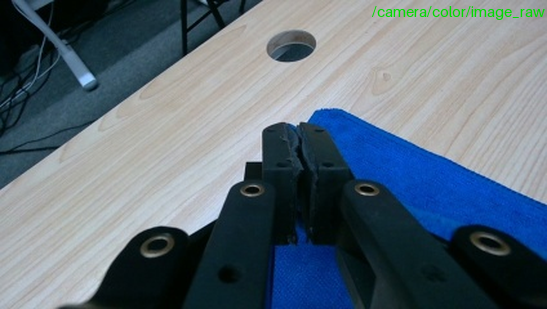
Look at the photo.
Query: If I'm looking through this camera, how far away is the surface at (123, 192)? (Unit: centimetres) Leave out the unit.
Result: 22.1
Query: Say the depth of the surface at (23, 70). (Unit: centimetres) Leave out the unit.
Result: 154.7
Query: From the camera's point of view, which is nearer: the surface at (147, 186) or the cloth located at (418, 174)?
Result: cloth located at (418, 174)
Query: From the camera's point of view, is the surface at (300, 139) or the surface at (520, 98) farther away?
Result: surface at (520, 98)
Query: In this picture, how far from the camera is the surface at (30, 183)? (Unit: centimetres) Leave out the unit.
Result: 24.1
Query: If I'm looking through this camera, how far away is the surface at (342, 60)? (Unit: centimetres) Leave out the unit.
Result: 26.1
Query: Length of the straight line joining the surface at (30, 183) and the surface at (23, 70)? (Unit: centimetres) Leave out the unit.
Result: 182.9
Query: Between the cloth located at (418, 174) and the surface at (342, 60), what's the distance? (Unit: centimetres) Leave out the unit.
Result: 12.9
